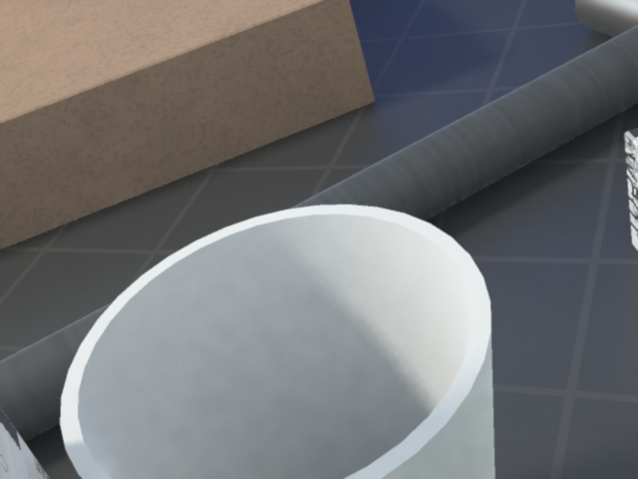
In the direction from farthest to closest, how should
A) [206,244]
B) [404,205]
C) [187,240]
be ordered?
[187,240]
[404,205]
[206,244]

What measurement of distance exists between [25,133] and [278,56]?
0.103m

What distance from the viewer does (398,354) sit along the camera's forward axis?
0.186 m

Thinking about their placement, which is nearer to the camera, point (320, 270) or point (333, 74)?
point (320, 270)

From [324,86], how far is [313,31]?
24mm

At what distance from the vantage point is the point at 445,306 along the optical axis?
0.164 m

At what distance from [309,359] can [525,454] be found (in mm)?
67

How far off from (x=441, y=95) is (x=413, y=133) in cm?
2.9

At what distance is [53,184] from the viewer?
0.361 m

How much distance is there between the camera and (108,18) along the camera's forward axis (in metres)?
0.402

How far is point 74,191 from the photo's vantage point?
1.200 feet

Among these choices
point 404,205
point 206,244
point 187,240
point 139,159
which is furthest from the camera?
point 139,159

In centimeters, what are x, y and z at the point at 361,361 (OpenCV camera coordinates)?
(0.9, 2.6, 19.2)

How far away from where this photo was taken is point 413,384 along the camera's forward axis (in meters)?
0.188

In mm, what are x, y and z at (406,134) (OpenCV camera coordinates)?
(35, -42, 359)

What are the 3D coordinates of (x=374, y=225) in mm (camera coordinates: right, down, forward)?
(10, -3, 170)

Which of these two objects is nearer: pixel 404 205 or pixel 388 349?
pixel 388 349

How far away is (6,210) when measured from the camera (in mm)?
361

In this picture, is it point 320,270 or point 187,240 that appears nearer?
point 320,270

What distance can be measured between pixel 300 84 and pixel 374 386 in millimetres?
201

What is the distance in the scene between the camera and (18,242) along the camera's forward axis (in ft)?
1.217

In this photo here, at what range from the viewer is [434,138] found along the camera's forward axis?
0.993ft

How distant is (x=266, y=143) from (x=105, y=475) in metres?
0.256
